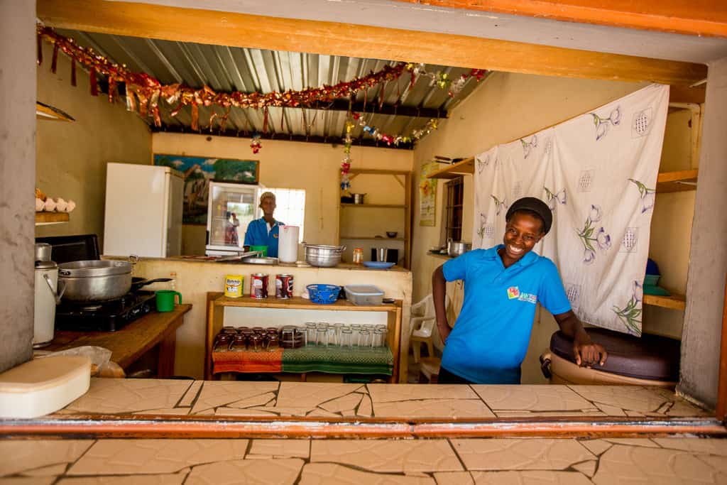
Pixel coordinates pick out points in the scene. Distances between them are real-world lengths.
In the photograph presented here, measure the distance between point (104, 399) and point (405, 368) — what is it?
2237 millimetres

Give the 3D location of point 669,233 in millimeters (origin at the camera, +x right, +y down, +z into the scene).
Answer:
(1424, -40, 1802)

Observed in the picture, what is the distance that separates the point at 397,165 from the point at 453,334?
18.0ft

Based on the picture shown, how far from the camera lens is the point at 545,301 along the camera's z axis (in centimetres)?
176

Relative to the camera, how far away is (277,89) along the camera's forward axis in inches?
174

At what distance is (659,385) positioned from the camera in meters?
1.33

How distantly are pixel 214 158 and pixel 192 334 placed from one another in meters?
4.41

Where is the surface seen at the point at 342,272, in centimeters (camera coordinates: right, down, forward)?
(-16, 23, 302)

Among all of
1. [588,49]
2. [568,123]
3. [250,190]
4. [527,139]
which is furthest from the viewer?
[250,190]

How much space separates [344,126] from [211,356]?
4.29 meters

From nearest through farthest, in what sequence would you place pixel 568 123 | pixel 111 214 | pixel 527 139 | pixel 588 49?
pixel 588 49, pixel 568 123, pixel 527 139, pixel 111 214

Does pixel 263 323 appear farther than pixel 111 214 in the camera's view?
No

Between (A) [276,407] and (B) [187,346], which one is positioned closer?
(A) [276,407]

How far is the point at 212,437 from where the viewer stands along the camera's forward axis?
869 millimetres

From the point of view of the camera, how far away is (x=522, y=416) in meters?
1.01

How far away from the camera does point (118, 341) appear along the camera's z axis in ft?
6.42

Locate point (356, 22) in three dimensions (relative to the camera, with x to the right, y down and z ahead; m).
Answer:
(-0.02, -0.57, 1.00)

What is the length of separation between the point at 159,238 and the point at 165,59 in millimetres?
2171

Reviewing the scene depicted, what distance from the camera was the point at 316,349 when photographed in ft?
8.96

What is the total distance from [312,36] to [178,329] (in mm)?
2544

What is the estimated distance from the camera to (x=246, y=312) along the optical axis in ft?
9.81

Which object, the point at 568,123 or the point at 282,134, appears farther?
the point at 282,134

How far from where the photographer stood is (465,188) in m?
4.31
